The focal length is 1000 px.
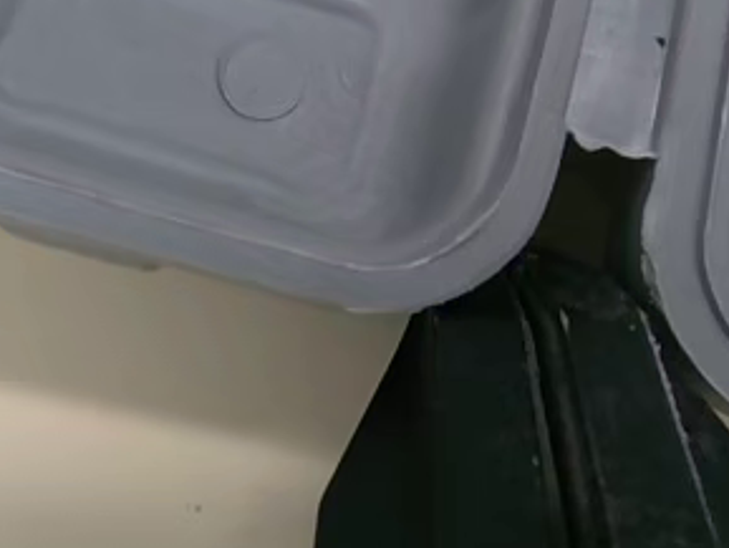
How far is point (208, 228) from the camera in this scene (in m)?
0.074

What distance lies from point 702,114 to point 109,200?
4.8 centimetres

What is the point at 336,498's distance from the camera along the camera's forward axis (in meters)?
0.070

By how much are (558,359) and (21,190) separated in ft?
0.134

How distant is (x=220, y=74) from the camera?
9.2 cm

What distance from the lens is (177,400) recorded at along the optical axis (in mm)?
98

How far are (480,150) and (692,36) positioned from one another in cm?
2.1

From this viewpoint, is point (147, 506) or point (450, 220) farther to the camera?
point (147, 506)

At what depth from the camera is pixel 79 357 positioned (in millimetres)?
98

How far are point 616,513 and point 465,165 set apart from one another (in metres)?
0.032

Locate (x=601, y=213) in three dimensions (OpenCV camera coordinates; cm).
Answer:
(2.1, -0.5, 8.6)

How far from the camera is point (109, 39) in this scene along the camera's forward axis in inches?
3.57

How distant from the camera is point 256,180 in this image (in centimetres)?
9.0

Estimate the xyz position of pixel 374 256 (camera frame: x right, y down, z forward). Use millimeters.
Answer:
(1, -1, 75)

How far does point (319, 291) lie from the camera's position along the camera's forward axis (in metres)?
0.073

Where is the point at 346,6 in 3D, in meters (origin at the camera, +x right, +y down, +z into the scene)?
(-0.002, -0.026, 0.094)

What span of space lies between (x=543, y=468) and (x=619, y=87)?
1.30 inches

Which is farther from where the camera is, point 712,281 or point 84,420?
point 84,420

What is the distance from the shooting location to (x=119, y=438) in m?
0.098

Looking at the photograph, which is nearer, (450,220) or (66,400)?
(450,220)
